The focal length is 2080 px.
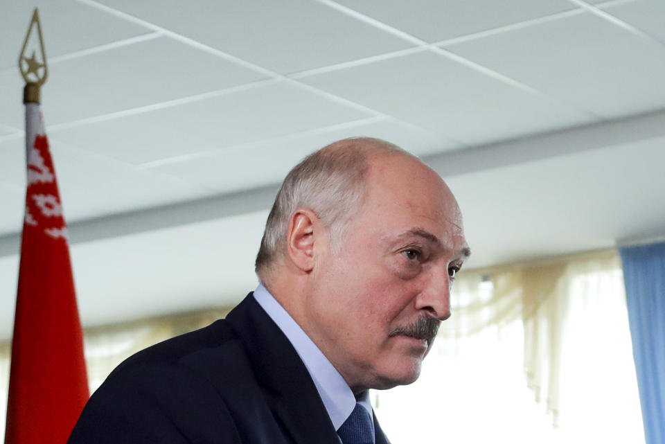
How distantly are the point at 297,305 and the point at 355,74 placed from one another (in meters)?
5.16

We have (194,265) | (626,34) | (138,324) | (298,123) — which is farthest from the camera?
(138,324)

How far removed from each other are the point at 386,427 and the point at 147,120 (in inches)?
208

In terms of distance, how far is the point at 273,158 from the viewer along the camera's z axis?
941 centimetres

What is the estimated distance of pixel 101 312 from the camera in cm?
1449

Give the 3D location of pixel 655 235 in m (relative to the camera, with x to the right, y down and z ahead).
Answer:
(1.82, 0.07, 11.71)

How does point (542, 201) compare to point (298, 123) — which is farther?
point (542, 201)

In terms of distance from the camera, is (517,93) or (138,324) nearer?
(517,93)

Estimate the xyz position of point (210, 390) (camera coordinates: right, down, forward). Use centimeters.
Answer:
(-13, 17, 215)

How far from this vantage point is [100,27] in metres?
6.87

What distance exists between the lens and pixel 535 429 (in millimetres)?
12284

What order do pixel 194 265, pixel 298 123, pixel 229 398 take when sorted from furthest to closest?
pixel 194 265 > pixel 298 123 > pixel 229 398

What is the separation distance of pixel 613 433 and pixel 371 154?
366 inches

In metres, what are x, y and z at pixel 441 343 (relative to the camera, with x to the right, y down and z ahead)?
(0.69, 0.76, 13.11)

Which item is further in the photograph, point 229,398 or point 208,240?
point 208,240

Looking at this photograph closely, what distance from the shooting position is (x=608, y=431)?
11.7 m

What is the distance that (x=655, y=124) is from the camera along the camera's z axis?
8.78 metres

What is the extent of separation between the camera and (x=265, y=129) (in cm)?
875

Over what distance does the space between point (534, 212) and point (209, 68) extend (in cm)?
347

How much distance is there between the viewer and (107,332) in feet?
50.2

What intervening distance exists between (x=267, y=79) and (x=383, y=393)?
6038 mm

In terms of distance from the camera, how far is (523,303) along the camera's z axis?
1275cm

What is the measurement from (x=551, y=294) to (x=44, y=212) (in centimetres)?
774
